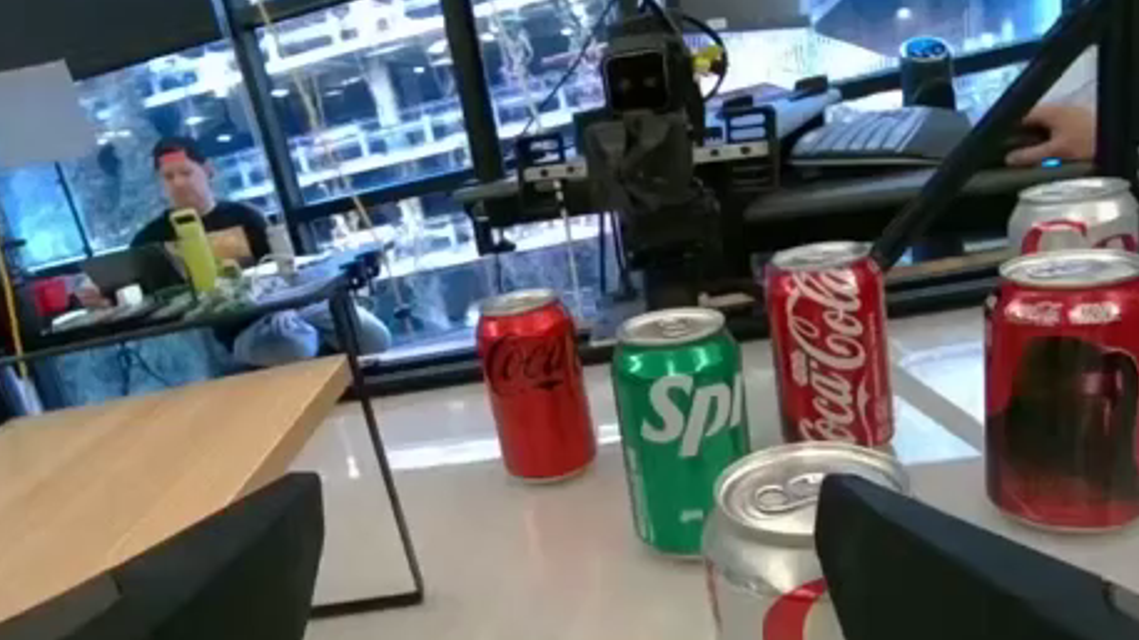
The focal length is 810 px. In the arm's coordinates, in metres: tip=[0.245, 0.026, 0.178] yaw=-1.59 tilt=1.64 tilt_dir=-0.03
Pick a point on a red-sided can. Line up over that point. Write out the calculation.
Red-sided can: at (1075, 312)
Going straight down, the gripper lands: below the picture
Offset right in the picture ≈ 0.234 m
Offset up in the picture ≈ 0.230 m
Picture right, in the arm's axes = (cos(yaw), sin(yaw)) = (cos(-1.59), sin(-1.59)) = (-0.019, -1.000)
Picture up, in the arm's axes = (-sin(yaw), cos(yaw)) = (1.000, -0.019)
Move = offset right × picture right + offset up × picture up = 0.234 × (-0.019, -1.000) + 0.230 × (1.000, -0.019) = (0.226, -0.238) m
Target = tip + move = (0.245, 0.026) + (0.226, -0.238) = (0.471, -0.212) m
Distance to move = √(0.226² + (-0.238)²) = 0.328 m
Lined up already (within 0.02 m)? 0.328 ≥ 0.02, so no
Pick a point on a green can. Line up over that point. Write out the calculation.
Green can: at (676, 362)
Going straight down, the gripper lands: below the picture
Offset right in the picture ≈ 0.075 m
Offset up in the picture ≈ 0.268 m
Picture right, in the arm's axes = (cos(yaw), sin(yaw)) = (cos(-1.59), sin(-1.59)) = (-0.019, -1.000)
Picture up, in the arm's axes = (-sin(yaw), cos(yaw)) = (1.000, -0.019)
Move = offset right × picture right + offset up × picture up = 0.075 × (-0.019, -1.000) + 0.268 × (1.000, -0.019) = (0.267, -0.080) m
Target = tip + move = (0.245, 0.026) + (0.267, -0.080) = (0.512, -0.054) m
Distance to move = √(0.267² + (-0.080)²) = 0.279 m
Lined up already (within 0.02 m)? 0.279 ≥ 0.02, so no
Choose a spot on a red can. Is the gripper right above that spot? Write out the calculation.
Red can: at (826, 280)
Going straight down, the gripper lands: below the picture
Offset right in the picture ≈ 0.178 m
Offset up in the picture ≈ 0.345 m
Picture right, in the arm's axes = (cos(yaw), sin(yaw)) = (cos(-1.59), sin(-1.59)) = (-0.019, -1.000)
Picture up, in the arm's axes = (-sin(yaw), cos(yaw)) = (1.000, -0.019)
Move = offset right × picture right + offset up × picture up = 0.178 × (-0.019, -1.000) + 0.345 × (1.000, -0.019) = (0.342, -0.185) m
Target = tip + move = (0.245, 0.026) + (0.342, -0.185) = (0.587, -0.159) m
Distance to move = √(0.342² + (-0.185)²) = 0.389 m
Lined up (within 0.02 m)? 0.389 ≥ 0.02, so no
